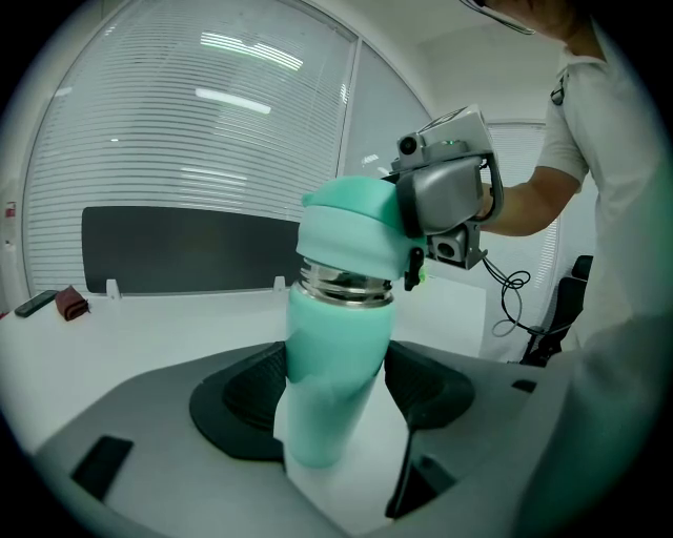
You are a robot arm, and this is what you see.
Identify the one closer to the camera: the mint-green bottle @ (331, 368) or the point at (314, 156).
Going with the mint-green bottle @ (331, 368).

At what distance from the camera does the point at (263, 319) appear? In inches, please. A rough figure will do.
About 14in from the camera.

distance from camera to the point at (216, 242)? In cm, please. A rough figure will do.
41cm, roughly.

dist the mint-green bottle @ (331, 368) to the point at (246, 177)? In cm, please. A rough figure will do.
Close to 58cm.

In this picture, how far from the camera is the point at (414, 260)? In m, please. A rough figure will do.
Somewhere near 0.07m.

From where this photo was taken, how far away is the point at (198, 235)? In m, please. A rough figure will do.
Roughly 0.37m.

